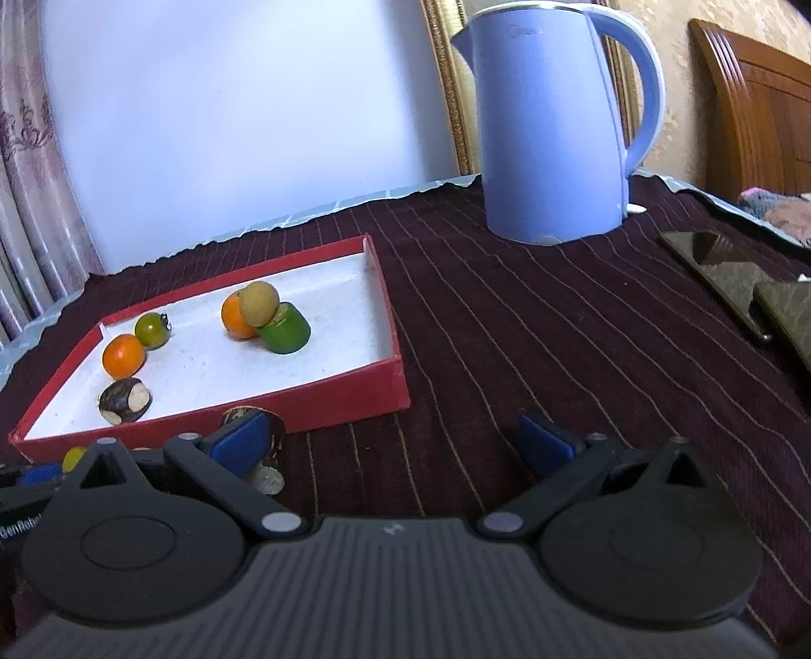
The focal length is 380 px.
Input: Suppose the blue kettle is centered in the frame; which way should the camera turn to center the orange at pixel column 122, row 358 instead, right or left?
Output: left
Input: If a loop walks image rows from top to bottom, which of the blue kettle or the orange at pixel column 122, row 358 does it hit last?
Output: the orange
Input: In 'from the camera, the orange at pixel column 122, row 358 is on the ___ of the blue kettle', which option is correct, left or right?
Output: left
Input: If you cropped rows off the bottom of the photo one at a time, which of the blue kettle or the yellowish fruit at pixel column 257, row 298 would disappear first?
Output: the yellowish fruit
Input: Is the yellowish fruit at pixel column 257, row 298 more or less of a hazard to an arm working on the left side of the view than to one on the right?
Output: more
